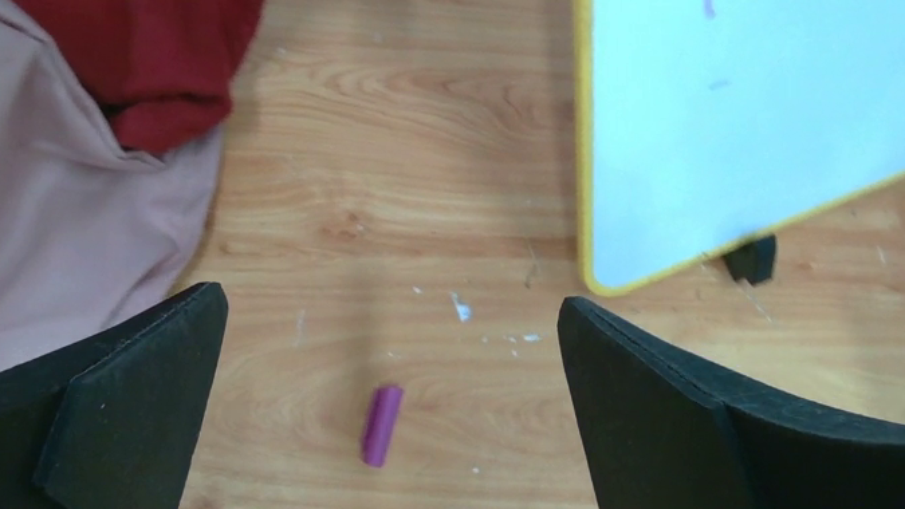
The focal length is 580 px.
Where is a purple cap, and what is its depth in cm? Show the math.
Position in the image: (388, 395)
Opposite edges: (369, 463), (390, 384)
Span in the image = √((390 - 369)² + (463 - 384)²) = 82 px
True span ≈ 4.1 cm
Depth = focal length · true span / span in the image = 580 · 4.1 / 82 = 29.0 cm
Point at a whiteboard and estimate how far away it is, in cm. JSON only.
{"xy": [763, 12], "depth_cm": 24.5}
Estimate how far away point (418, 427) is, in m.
0.313
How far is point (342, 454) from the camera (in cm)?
30.8
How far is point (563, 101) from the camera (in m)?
0.378
